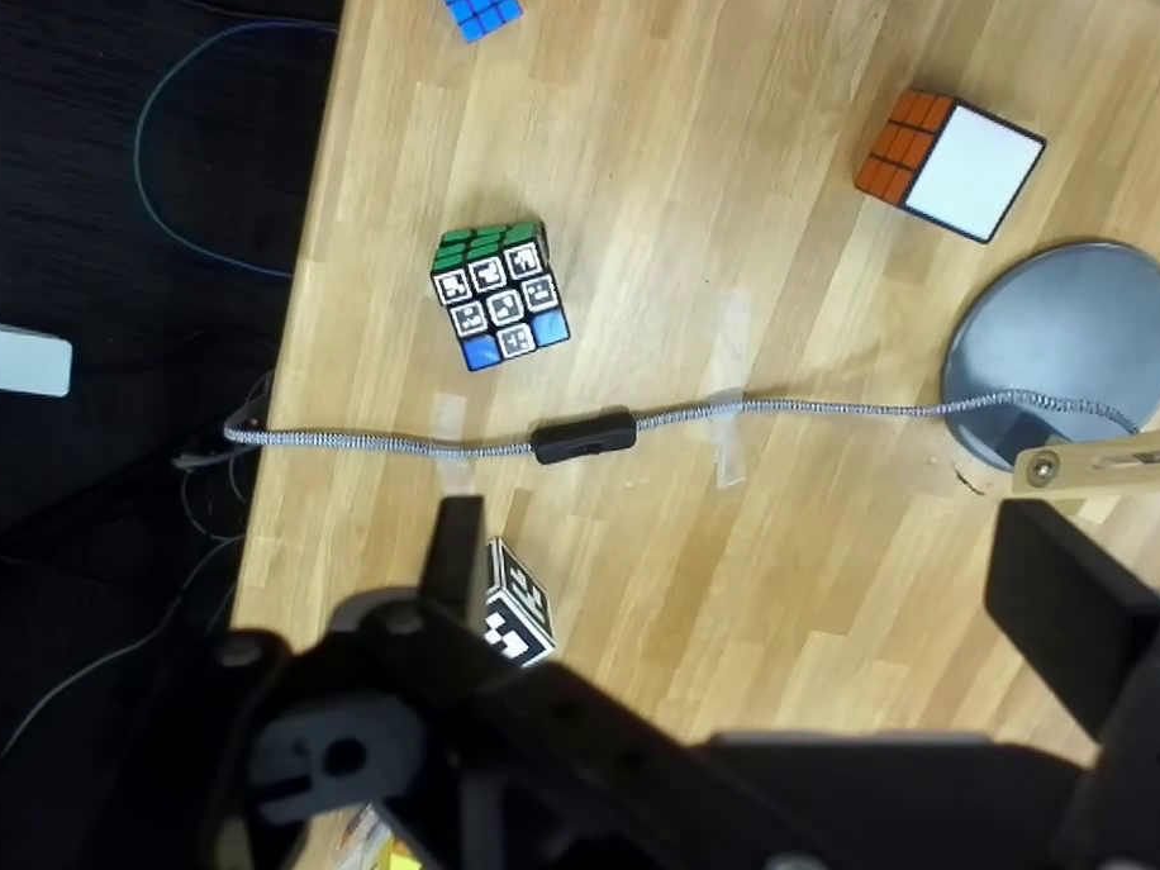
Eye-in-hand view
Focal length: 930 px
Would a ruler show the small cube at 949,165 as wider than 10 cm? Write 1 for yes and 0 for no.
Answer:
0
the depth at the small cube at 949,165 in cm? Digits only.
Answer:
44.9
